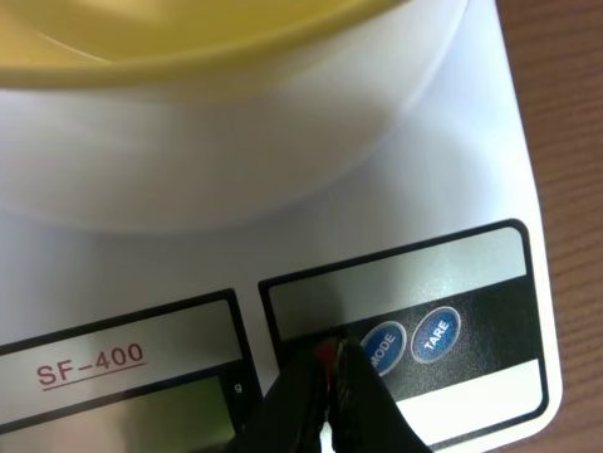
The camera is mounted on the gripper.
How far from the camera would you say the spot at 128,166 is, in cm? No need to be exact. Approximately 9 centimeters.
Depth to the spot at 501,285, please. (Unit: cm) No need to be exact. I'd estimate 10 centimeters.
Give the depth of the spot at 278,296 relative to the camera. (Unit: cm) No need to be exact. Roughly 9 centimeters.
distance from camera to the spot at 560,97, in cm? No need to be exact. It's about 12 centimeters away.
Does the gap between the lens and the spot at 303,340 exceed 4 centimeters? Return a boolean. true
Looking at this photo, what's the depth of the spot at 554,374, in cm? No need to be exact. About 10 centimeters from the camera.
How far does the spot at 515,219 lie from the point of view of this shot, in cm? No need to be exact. It's 10 centimeters away.
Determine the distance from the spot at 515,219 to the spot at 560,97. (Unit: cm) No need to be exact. About 5 centimeters.
